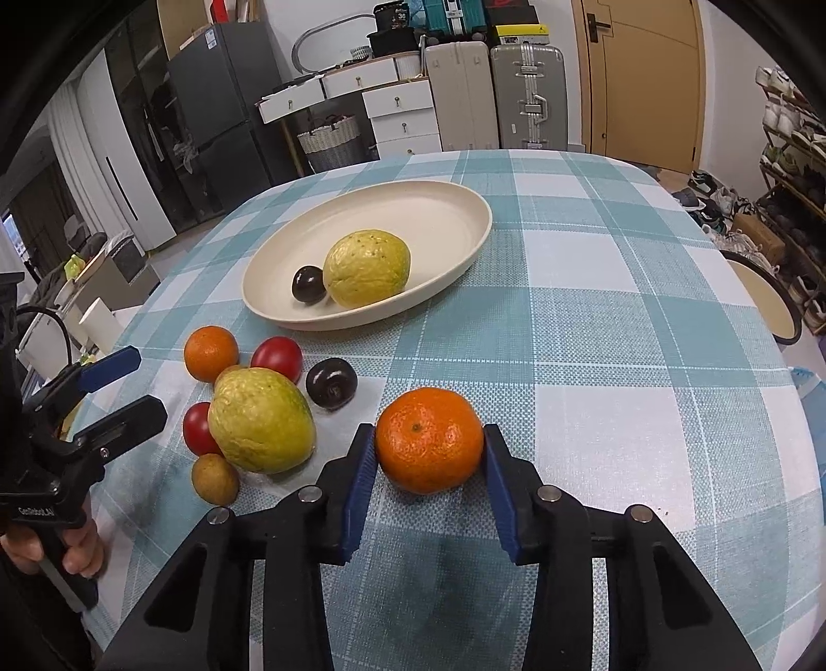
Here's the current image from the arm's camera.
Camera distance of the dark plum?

about 0.197 m

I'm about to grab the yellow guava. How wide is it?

about 0.052 m

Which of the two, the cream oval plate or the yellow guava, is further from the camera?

the cream oval plate

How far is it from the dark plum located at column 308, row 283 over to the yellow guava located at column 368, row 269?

about 0.061 m

